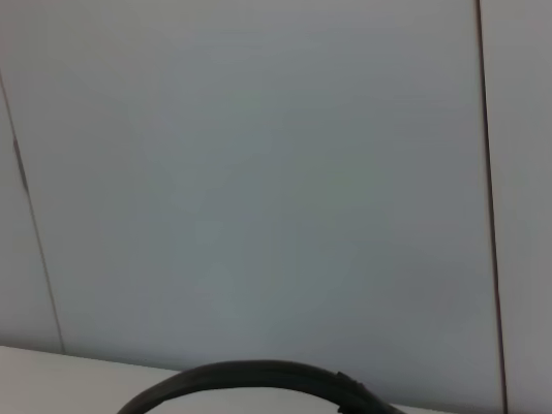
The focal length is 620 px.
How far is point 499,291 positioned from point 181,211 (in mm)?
236

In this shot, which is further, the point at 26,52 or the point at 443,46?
the point at 26,52

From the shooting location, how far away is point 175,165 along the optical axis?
0.47 metres

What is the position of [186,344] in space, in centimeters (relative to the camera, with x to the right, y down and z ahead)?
(-7.5, 11.5, 52.3)

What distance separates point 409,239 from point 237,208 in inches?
5.06

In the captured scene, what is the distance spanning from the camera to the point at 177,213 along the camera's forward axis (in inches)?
19.16

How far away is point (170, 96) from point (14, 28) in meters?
0.16

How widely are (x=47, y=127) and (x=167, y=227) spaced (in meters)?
0.14

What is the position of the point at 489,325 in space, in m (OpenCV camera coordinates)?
(0.134, 0.075, 0.398)

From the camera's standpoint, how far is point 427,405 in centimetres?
43.5

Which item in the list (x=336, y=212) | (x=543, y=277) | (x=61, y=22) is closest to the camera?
(x=543, y=277)

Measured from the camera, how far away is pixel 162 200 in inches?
19.27

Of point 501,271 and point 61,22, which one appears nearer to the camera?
point 501,271

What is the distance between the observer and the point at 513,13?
340 millimetres

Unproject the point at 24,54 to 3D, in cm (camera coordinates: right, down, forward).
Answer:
(-20.5, -12.5, 51.1)

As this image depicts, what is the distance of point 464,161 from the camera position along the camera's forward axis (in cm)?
37.4

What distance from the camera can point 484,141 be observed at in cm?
36.6

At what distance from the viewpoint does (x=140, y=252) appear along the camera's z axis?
20.35 inches

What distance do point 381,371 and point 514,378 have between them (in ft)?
0.29

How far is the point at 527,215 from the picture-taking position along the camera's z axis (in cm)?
36.8

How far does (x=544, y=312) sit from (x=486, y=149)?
0.343 feet

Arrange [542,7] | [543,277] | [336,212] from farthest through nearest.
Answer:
[336,212]
[543,277]
[542,7]
